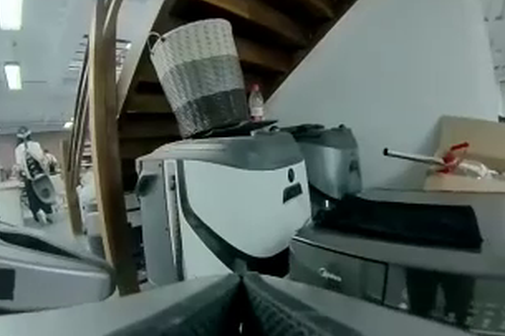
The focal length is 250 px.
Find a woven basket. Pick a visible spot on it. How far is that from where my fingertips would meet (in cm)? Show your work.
Where the fingertips would meet: at (234, 270), depth ≈ 10.7 cm
Woven basket: at (194, 58), depth ≈ 92.8 cm
Ahead = object depth − fingertip depth = 92.8 − 10.7 = 82.1 cm
Right of the fingertips ≈ -21.0 cm
Down from the fingertips ≈ -42.0 cm
Straight-line distance = √(ahead² + right² + down²) = √(82.1² + (-21.0)² + (-42.0)²) = 94.6 cm
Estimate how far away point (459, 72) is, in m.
1.308
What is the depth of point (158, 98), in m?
1.680
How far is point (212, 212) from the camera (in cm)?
80.4
